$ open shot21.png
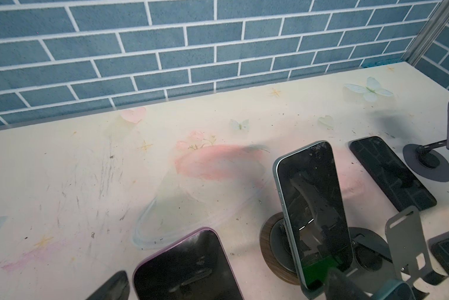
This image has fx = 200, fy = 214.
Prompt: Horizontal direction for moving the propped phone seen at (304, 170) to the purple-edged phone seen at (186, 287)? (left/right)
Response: left

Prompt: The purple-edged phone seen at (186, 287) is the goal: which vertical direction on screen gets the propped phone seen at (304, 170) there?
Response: down

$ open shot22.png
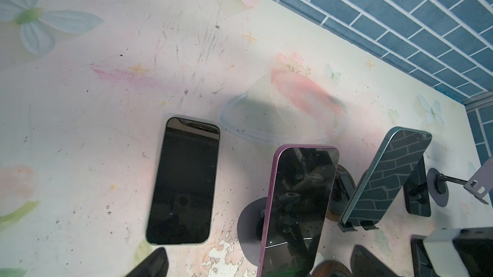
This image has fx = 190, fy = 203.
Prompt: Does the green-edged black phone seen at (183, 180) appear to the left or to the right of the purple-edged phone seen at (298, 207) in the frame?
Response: left

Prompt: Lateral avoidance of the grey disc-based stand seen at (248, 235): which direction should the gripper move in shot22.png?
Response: right

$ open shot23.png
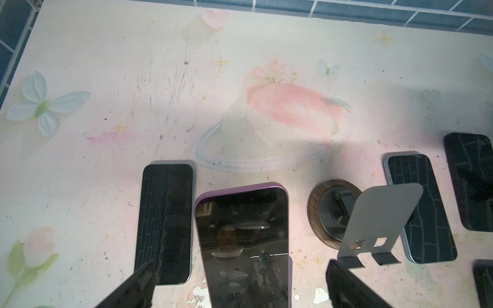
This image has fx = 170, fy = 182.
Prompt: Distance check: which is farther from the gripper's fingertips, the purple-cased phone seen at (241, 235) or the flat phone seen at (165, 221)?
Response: the flat phone

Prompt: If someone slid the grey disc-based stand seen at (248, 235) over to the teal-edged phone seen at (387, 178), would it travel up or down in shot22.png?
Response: up

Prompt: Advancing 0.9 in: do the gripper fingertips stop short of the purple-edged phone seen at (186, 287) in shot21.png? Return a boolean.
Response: true

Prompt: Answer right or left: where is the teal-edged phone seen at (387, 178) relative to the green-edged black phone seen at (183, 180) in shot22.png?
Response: right

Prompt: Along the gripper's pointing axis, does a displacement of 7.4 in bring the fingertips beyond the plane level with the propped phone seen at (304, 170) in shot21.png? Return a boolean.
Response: true

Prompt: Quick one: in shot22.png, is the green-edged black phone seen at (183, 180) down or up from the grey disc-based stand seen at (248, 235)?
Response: up

